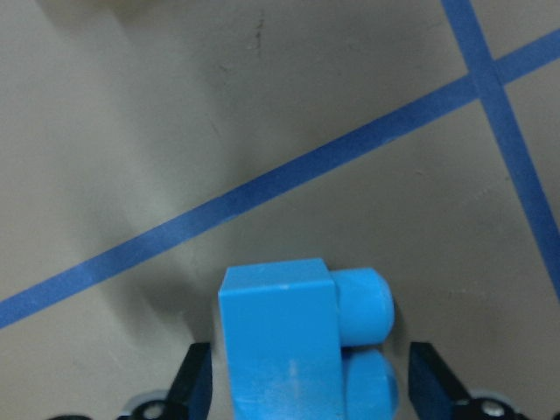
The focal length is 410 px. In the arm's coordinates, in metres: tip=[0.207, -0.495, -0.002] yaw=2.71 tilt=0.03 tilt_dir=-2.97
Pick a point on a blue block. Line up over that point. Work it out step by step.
Blue block: pixel (290, 314)
Going straight down, the gripper lands at: (313, 357)
Gap right in the image ≈ -0.010 m
Gap up in the image ≈ 0.029 m
Image right, in the arm's axes = (cos(yaw), sin(yaw)) = (cos(2.71), sin(2.71)) = (-0.908, 0.418)
Image up, in the arm's axes = (-sin(yaw), cos(yaw)) = (-0.418, -0.908)
Move = gap right × image right + gap up × image up = -0.010 × (-0.908, 0.418) + 0.029 × (-0.418, -0.908) = (-0.003, -0.031) m
Target = tip + move = (0.207, -0.495) + (-0.003, -0.031) = (0.204, -0.526) m
Distance to move = √((-0.003)² + (-0.031)²) = 0.031 m
Lined up already (within 0.02 m)? 0.031 ≥ 0.02, so no
